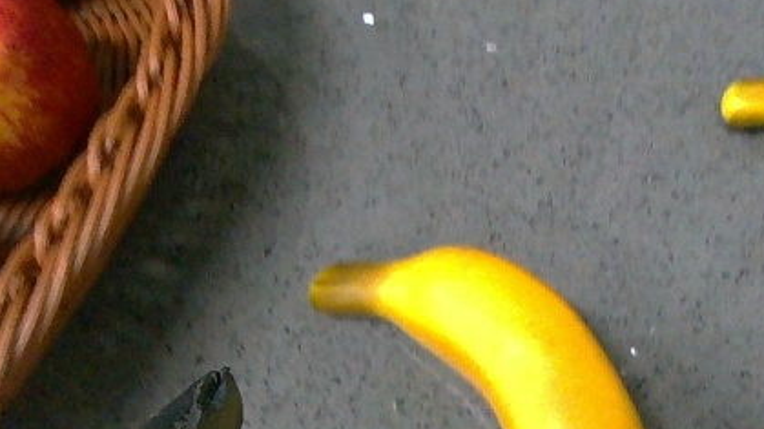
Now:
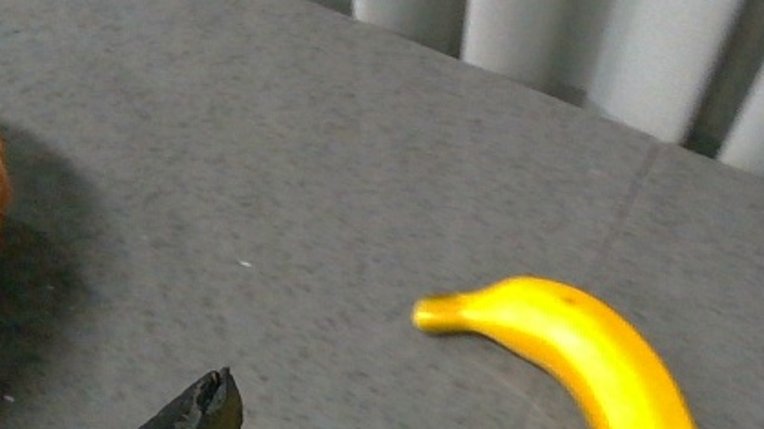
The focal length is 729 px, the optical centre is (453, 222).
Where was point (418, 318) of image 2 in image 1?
[728, 108]
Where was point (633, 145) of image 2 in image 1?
out of view
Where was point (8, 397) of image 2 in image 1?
[247, 199]
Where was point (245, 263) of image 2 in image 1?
[492, 47]
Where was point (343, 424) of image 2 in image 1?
[644, 234]
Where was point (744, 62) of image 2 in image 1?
out of view
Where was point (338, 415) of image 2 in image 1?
[636, 224]
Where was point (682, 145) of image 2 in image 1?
out of view
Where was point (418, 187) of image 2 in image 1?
out of view
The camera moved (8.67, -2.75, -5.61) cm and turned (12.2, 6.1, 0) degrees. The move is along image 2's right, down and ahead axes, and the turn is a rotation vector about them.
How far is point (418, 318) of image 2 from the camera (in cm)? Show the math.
In image 1: (728, 108)
Lens distortion: small
Corrected for the turn = (728, 108) rotated by (-12.2, -6.1, 0) degrees = (640, 266)
Parallax in x = 640 - 418 = 222 px
Pixels from centre = 640 - 453 = 187 px
Depth = (focal length * move right - pixels from centre * move ahead) / parallax = (729 * 8.67 - 187 * (-5.61)) / 222 = (6320.43 - (-1049.07)) / 222 = 7369.5 / 222 = 33.2 cm
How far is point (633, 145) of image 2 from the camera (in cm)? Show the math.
In image 1: out of view, so can't triangulate
Depth ≈ 43.5 cm
